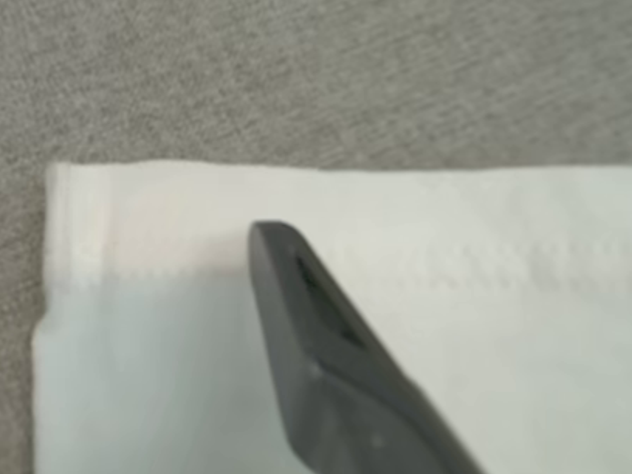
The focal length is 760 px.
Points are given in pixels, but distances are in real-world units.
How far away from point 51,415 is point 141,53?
0.218 ft

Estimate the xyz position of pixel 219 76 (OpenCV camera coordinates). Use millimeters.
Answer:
(-17, -29, 137)

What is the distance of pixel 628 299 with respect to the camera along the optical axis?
131 millimetres

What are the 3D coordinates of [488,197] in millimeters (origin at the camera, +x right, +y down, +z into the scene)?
(26, -7, 131)

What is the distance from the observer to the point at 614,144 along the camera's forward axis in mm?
149

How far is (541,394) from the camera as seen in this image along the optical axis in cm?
12.3

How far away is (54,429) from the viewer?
10.6 centimetres

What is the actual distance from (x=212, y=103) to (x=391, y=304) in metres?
0.046

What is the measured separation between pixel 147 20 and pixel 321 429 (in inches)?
3.43

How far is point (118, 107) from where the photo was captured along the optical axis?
13.1cm

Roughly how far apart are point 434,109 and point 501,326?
0.041m

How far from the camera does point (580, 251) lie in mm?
130

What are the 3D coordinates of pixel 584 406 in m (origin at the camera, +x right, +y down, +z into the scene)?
(0.036, 0.023, 0.124)

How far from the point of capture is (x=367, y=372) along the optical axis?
0.275ft

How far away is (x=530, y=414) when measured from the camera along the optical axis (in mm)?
121

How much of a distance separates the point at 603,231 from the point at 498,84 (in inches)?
1.32

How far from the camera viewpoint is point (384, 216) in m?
0.127
